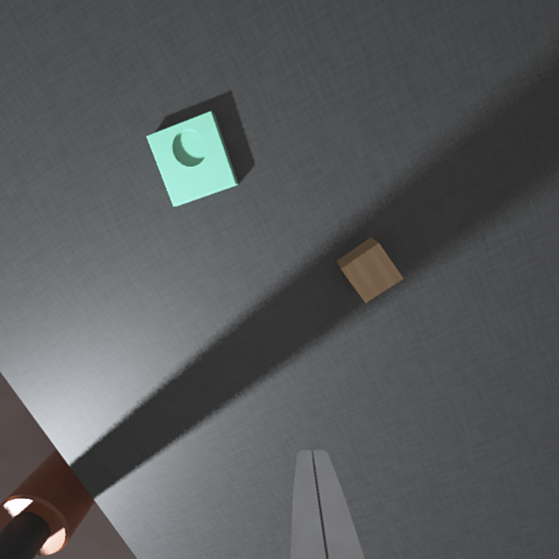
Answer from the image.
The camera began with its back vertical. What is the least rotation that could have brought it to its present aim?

75°

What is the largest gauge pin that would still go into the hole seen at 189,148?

3.0 cm

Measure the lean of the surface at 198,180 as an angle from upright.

90°

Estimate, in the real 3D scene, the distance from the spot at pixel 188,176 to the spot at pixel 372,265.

17.5 cm

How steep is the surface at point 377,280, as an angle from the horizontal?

0°

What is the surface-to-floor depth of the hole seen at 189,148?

0.5 cm

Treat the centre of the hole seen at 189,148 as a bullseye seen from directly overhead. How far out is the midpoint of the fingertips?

17.4 cm

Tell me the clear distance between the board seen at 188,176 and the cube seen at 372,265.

11.3 cm

